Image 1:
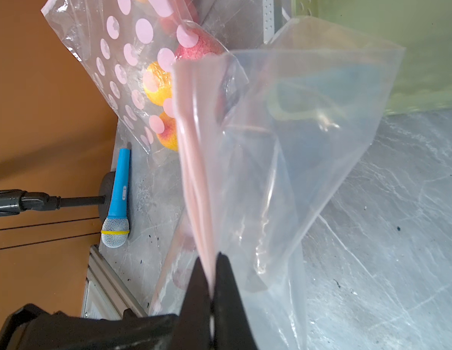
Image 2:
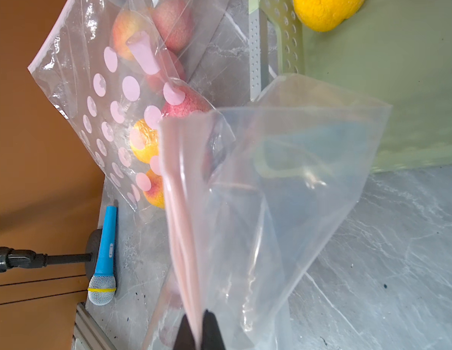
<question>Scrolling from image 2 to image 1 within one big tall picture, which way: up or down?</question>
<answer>Down.</answer>
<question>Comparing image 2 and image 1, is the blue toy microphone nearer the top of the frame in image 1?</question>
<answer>Yes.</answer>
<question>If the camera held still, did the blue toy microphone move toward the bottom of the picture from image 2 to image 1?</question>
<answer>No.</answer>
